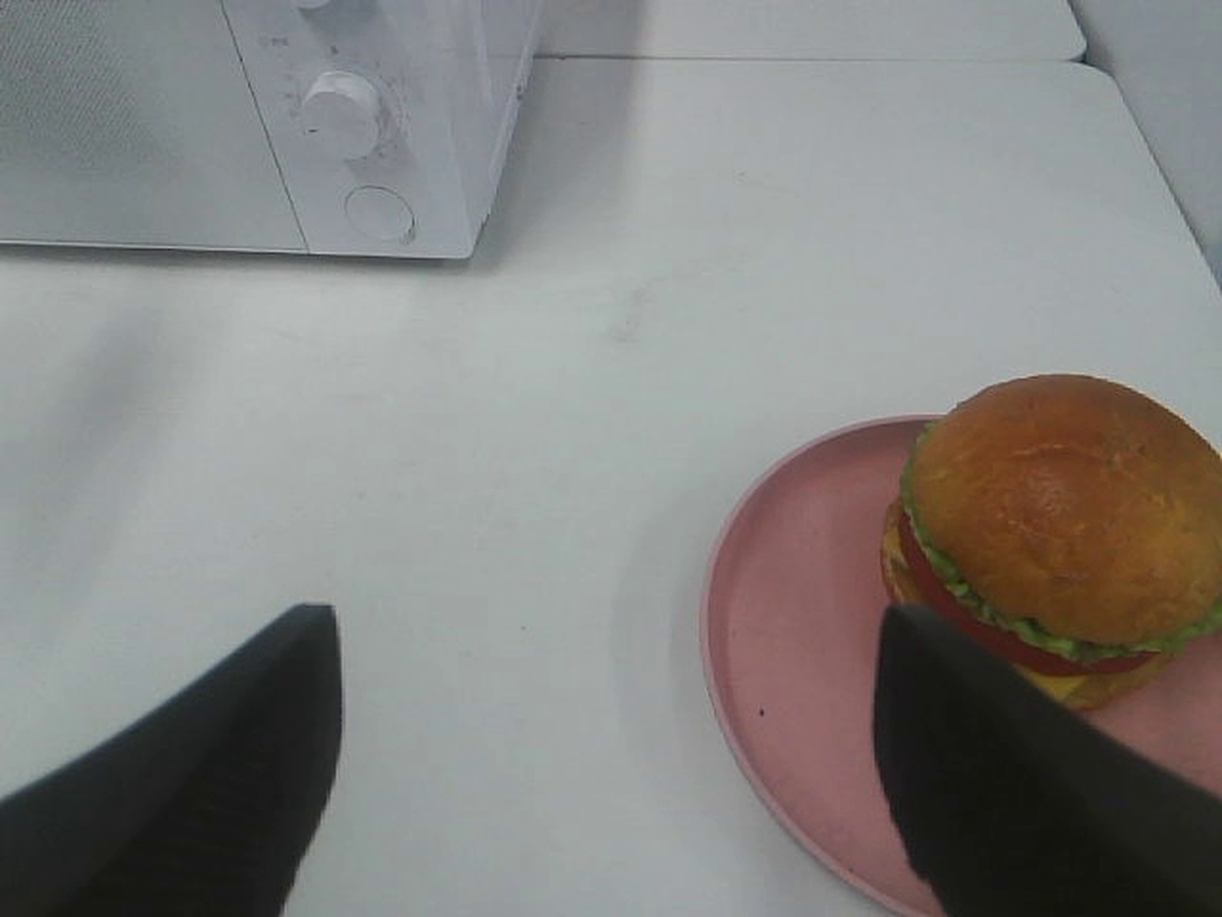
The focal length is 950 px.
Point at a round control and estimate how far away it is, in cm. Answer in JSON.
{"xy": [346, 113], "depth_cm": 44.3}
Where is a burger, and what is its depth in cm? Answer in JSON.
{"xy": [1054, 520], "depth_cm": 30.7}
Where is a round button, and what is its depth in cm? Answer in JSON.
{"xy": [379, 214], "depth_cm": 50.7}
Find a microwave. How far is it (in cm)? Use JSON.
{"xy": [239, 125], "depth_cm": 47.4}
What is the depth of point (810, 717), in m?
0.363
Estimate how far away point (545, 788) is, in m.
0.351
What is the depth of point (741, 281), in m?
0.532
